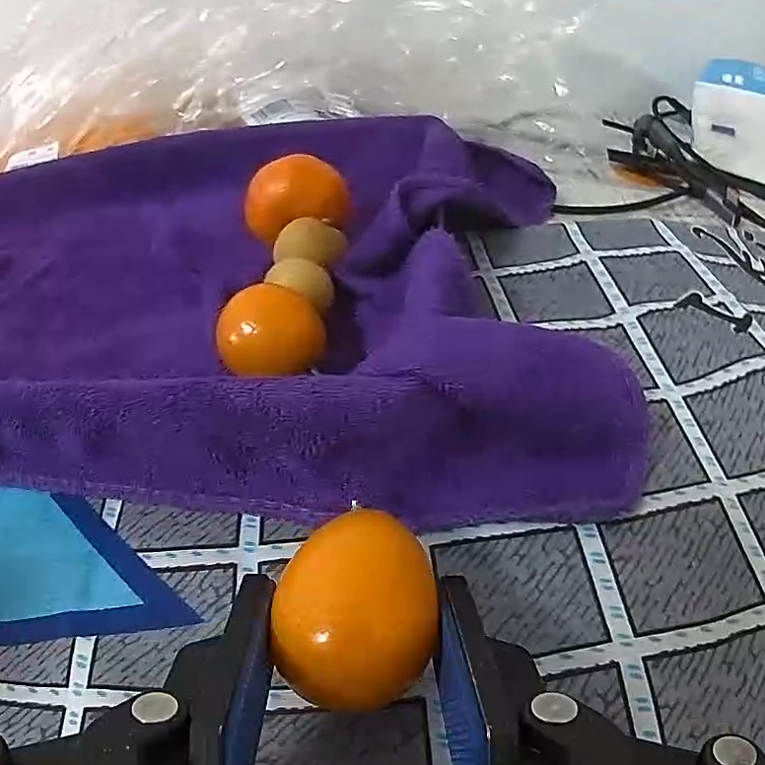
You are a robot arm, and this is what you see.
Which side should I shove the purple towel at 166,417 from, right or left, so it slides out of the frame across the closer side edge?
right
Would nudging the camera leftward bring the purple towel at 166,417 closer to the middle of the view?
yes
